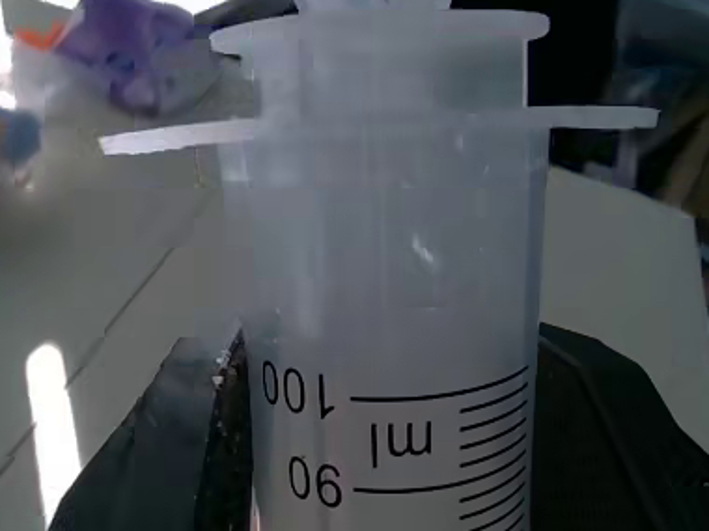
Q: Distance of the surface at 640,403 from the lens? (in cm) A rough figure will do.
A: about 7 cm
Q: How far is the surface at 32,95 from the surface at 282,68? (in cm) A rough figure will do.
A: about 54 cm
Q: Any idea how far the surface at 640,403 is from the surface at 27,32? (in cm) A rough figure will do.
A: about 69 cm
